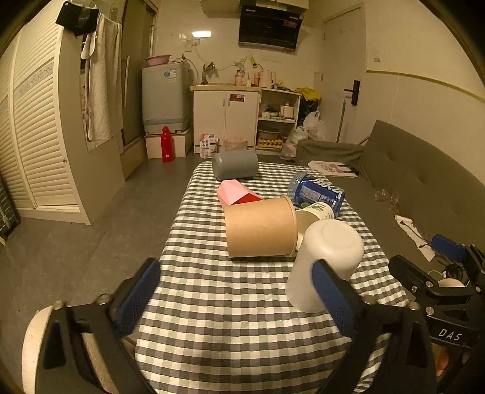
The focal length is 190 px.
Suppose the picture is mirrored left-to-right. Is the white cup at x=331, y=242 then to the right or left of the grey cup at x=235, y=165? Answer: Left.
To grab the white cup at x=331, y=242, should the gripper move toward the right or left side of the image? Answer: Right.
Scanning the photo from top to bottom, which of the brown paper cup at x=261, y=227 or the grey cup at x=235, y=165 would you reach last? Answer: The brown paper cup.
